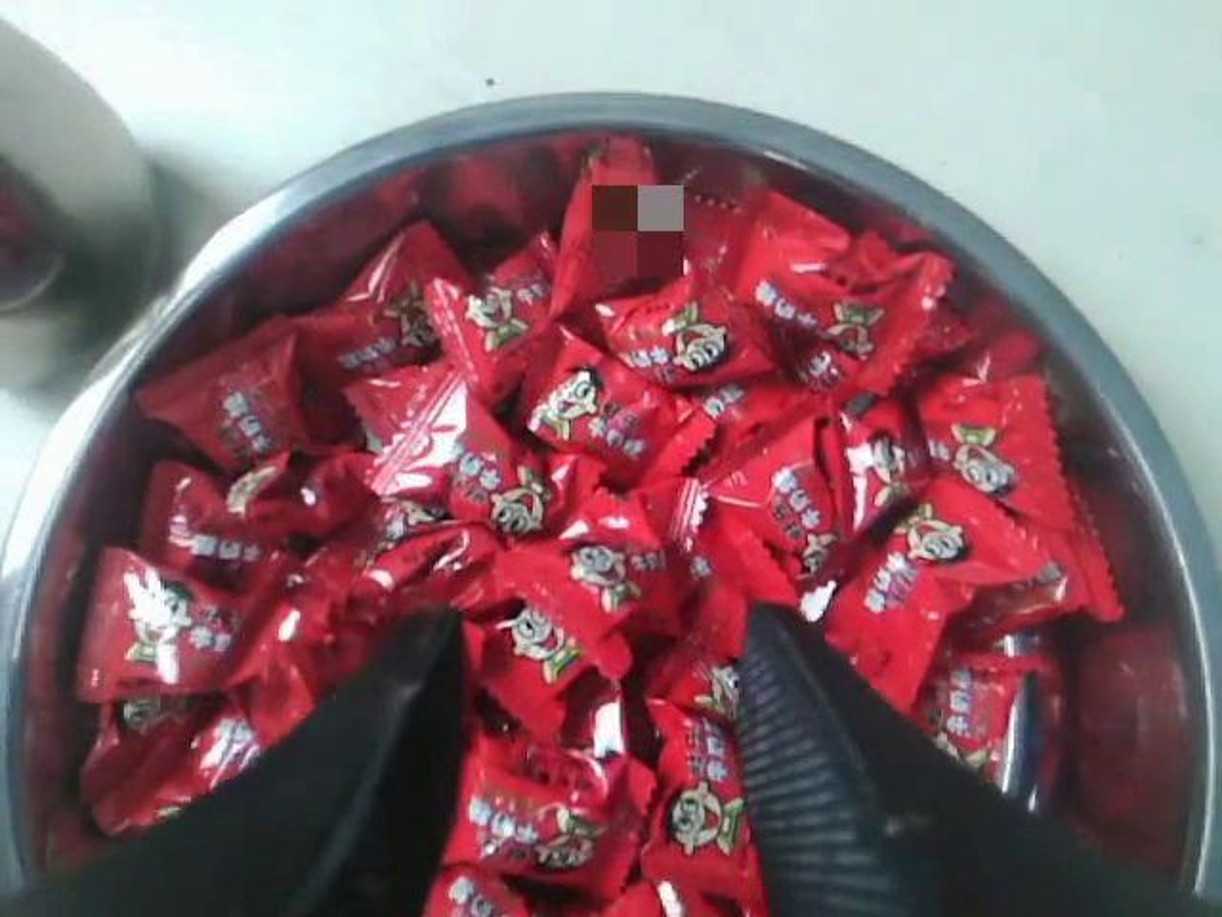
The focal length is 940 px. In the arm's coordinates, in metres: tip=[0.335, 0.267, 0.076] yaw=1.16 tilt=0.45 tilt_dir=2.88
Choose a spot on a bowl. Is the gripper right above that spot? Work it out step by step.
Bowl: pixel (287, 256)
Going straight down, the gripper lands at: (620, 615)
Gap right in the picture ≈ -0.070 m
Gap up in the picture ≈ 0.070 m
Picture right, in the arm's axes = (cos(yaw), sin(yaw)) = (cos(1.16), sin(1.16)) = (0.399, 0.917)
Picture up, in the arm's axes = (-sin(yaw), cos(yaw)) = (-0.917, 0.399)
Move = gap right · picture right + gap up · picture up = -0.070 · (0.399, 0.917) + 0.070 · (-0.917, 0.399) = (-0.092, -0.036) m
Target = tip + move = (0.335, 0.267) + (-0.092, -0.036) = (0.243, 0.231) m
Length of the move = √((-0.092)² + (-0.036)²) = 0.099 m
Lined up (within 0.02 m)? 0.099 ≥ 0.02, so no
